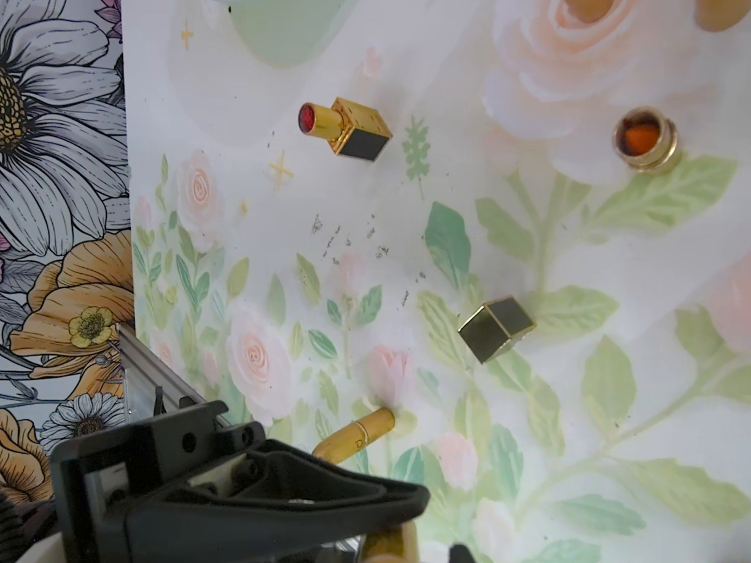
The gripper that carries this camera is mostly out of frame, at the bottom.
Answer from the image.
How far do I need to slide sideways to line up with the square black-and-gold lipstick? No need to be exact. Use a full sentence. Answer: Taken left-right from the claw, the square black-and-gold lipstick is located 33 mm left.
wrist cam: the square black-and-gold lipstick above or below the jaws' center line, how far
No need to be exact. Use a full sentence. Answer: In the wrist camera image, the vertical offset of the square black-and-gold lipstick from the gripper's pointing line is 76 mm up.
what's the side-to-side gap from the fingers to the square cap
No need to be exact. Use a full sentence. Answer: Laterally, the square cap lies away from the gripper tips by 53 mm right.
